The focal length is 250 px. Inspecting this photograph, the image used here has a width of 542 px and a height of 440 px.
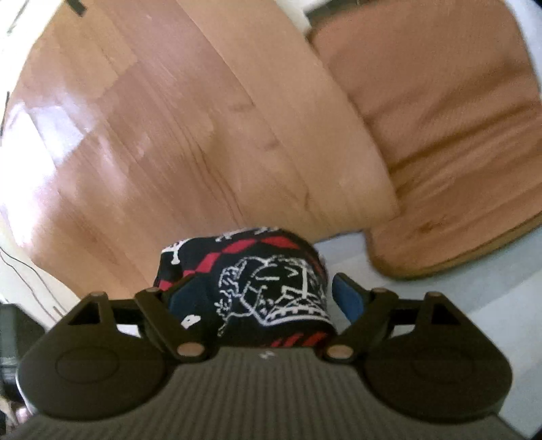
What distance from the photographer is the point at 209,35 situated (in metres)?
0.22

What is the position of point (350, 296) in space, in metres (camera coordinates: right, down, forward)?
(0.037, 0.033, 0.110)

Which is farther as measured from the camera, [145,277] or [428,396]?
[145,277]

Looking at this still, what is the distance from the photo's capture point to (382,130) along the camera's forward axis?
265mm

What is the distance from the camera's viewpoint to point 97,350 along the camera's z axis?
48 mm

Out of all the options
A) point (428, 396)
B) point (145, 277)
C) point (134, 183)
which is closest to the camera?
point (428, 396)

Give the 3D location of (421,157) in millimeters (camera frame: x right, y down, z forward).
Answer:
(193, -87, 274)

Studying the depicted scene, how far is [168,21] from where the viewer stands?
0.21 meters

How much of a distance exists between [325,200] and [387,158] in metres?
0.10

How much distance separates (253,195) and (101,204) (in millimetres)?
257

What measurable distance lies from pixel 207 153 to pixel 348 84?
7.55 inches

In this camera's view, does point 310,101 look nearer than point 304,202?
Yes

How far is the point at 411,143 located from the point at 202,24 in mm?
291

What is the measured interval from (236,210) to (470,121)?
0.35 metres

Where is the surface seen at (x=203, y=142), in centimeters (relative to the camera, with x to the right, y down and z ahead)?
(-8.5, -10.4, 29.5)

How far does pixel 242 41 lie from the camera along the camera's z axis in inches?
8.94

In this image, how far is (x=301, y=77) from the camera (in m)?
0.25

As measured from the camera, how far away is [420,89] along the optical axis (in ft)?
0.77

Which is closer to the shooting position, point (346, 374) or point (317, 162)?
point (346, 374)

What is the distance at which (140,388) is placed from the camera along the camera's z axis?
41 millimetres

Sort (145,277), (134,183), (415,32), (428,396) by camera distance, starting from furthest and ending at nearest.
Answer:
1. (145,277)
2. (134,183)
3. (415,32)
4. (428,396)

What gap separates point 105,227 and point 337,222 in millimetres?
381

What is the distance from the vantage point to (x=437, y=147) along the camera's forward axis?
0.865 ft
